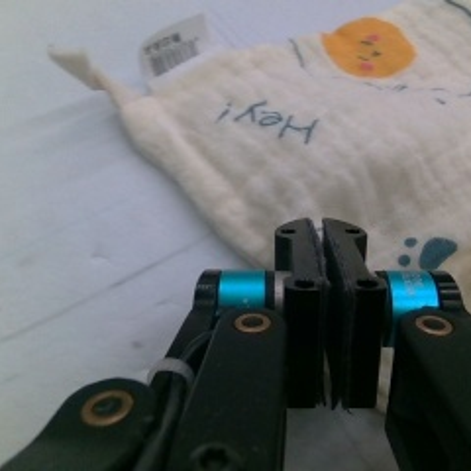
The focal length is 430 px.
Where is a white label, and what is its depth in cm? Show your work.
Position in the image: (177, 48)
Opposite edges: (142, 62), (207, 29)
Span in pixels = sqrt((207 - 142)^2 + (62 - 29)^2) = 73 px
Real span ≈ 3.0 cm
Distance = focal length * real span / span in pixels = 430 * 3.0 / 73 = 17.7 cm
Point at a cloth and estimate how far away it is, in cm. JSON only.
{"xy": [448, 126], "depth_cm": 14.2}
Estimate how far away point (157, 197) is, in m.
0.132
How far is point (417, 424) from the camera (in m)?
0.071
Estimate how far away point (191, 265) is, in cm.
12.0
